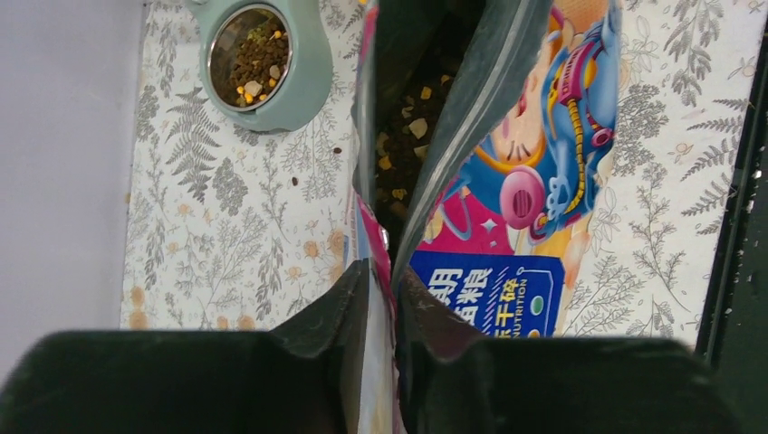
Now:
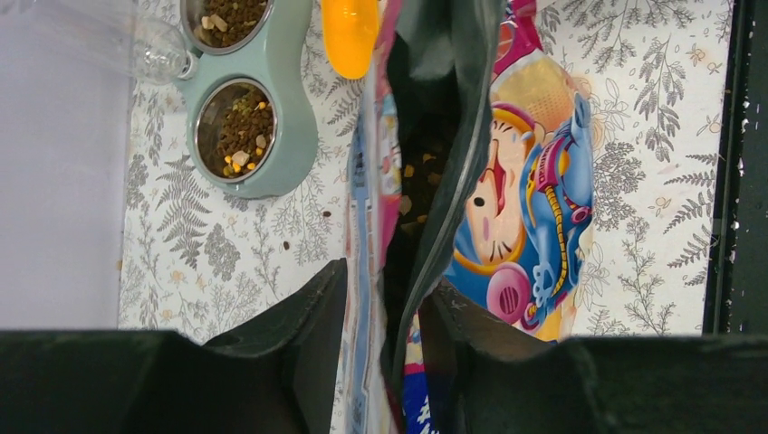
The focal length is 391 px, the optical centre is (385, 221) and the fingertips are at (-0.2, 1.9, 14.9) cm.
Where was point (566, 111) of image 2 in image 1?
[599, 9]
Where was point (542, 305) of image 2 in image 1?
[554, 219]
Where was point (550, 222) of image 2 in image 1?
[570, 140]
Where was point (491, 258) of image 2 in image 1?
[508, 157]
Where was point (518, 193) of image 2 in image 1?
[540, 101]
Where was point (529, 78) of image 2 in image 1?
out of view
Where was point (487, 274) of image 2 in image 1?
[503, 172]
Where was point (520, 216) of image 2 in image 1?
[541, 123]
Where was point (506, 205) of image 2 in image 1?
[528, 108]
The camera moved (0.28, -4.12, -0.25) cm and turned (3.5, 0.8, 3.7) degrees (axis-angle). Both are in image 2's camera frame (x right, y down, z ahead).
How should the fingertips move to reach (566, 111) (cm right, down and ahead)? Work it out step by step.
Match in image 1: (599, 9)
Lens distortion: small
With the camera's turn undone = (599, 9) rotated by (-3.5, -0.8, -3.7) degrees = (573, 28)
Parallax in y = 28 − 111 = -83 px
Pixels from centre = 28 − 221 = -193 px
Depth = (focal length × move down − pixels from centre × move ahead) / parallax = (391 × (-4.12) − (-193) × (-0.25)) / (-83) = (-1610.92 − 48.25) / (-83) = -1659.17 / (-83) = 20.0 cm
Right of the camera = (x − centre x) × depth / focal length = (566 − 385) × 20.0 / 391 = 9.3 cm
Down from the camera = (y − centre y) × depth / focal length = (111 − 221) × 20.0 / 391 = -5.6 cm
Offset = (right, down, depth) − fingertips = (9.3, -5.6, 20.0) − (-0.2, 1.9, 14.9) = (9.5, -7.5, 5.1) cm
Between the fingers? no
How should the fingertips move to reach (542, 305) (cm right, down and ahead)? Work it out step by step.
Match in image 1: (554, 219)
Lens distortion: small
With the camera's turn undone = (554, 219) rotated by (-3.5, -0.8, -3.7) degrees = (548, 232)
Parallax in y = 232 − 305 = -73 px
Pixels from centre = 232 − 221 = 11 px
Depth = (focal length × move down − pixels from centre × move ahead) / parallax = (391 × (-4.12) − 11 × (-0.25)) / (-73) = (-1610.92 − (-2.75)) / (-73) = -1608.17 / (-73) = 22.0 cm
Right of the camera = (x − centre x) × depth / focal length = (542 − 385) × 22.0 / 391 = 8.8 cm
Down from the camera = (y − centre y) × depth / focal length = (305 − 221) × 22.0 / 391 = 4.7 cm
Offset = (right, down, depth) − fingertips = (8.8, 4.7, 22.0) − (-0.2, 1.9, 14.9) = (9.0, 2.8, 7.1) cm
Between the fingers? no
